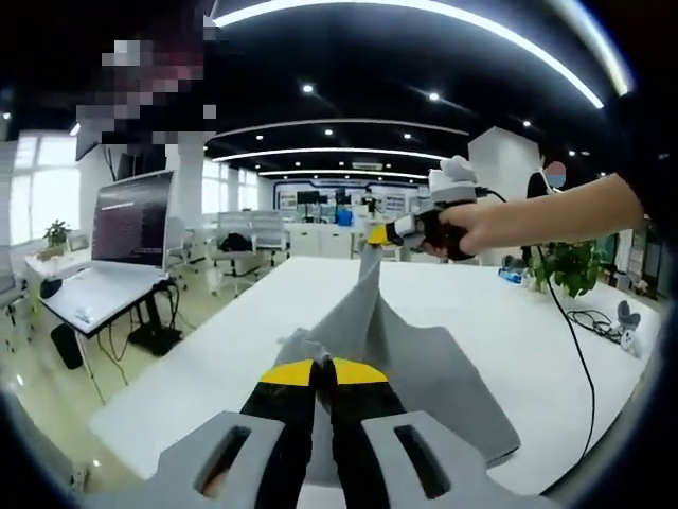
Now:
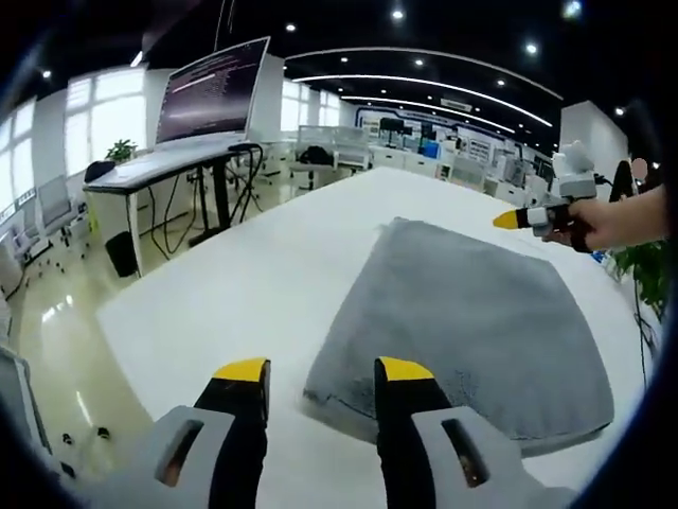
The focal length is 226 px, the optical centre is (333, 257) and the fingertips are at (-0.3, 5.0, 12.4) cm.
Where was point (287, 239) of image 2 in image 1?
[214, 362]
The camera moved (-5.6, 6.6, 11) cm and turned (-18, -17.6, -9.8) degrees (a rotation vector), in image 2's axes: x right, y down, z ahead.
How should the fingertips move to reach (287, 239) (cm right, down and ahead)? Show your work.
Same point in image 1: (214, 362)
Lens distortion: too large to triangulate
Estimated depth ≈ 30.2 cm
Right of the camera = (x - centre x) · depth / focal length = (287 - 333) · 30.2 / 226 = -6.1 cm
Down from the camera = (y - centre y) · depth / focal length = (239 - 257) · 30.2 / 226 = -2.4 cm
Offset = (right, down, depth) - fingertips = (-6.1, -2.4, 30.2) - (-0.3, 5.0, 12.4) = (-5.8, -7.4, 17.8) cm
Between the fingers? no
